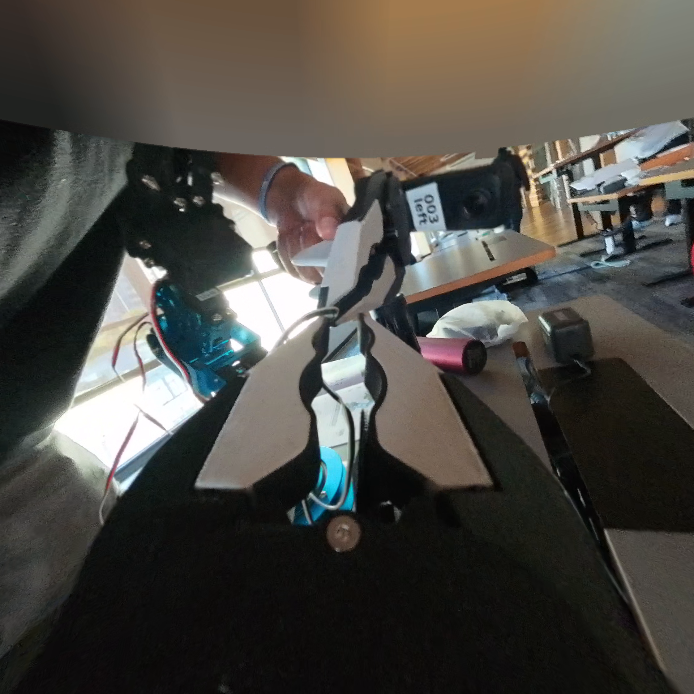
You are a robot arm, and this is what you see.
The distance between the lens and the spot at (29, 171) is 191 millimeters.
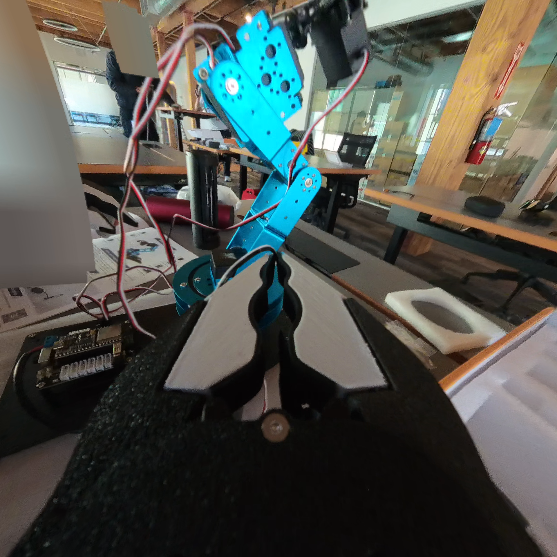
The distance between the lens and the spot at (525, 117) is 2705 millimeters.
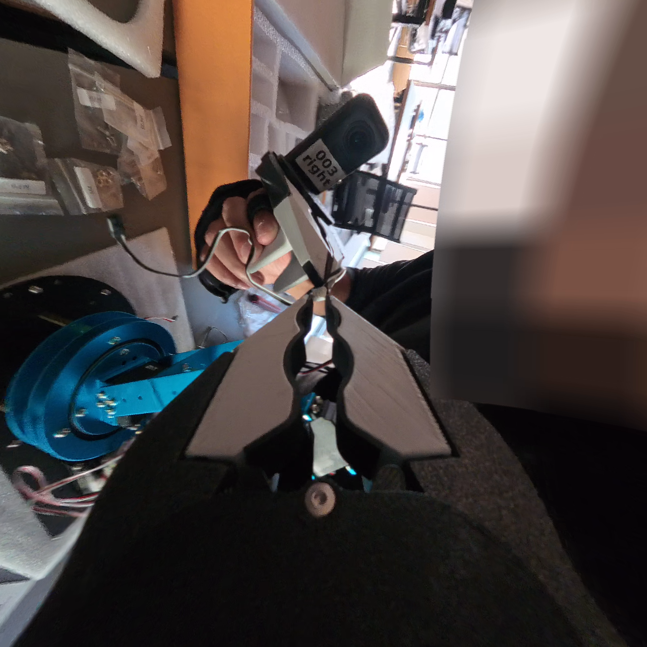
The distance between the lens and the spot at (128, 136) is 248 millimeters.
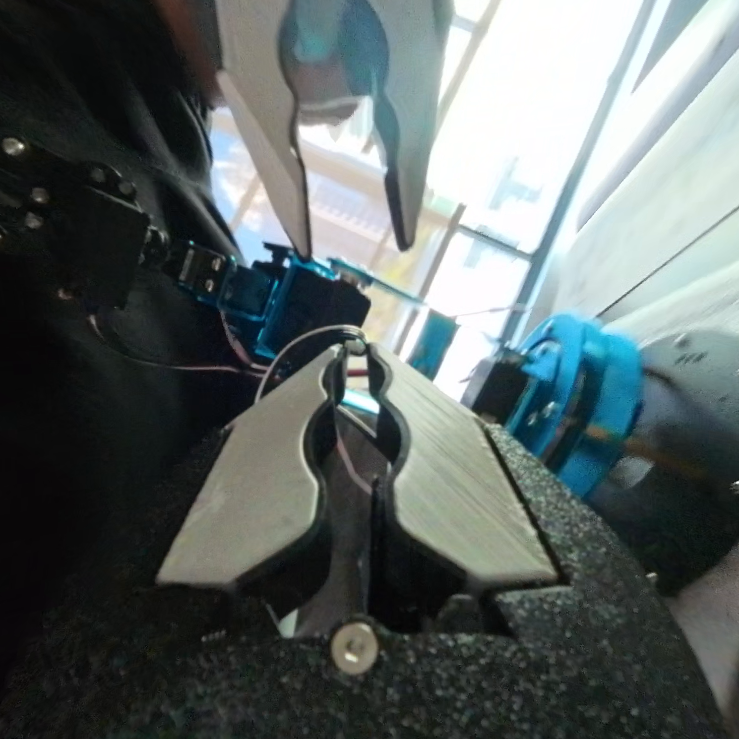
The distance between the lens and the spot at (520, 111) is 2507 millimeters.
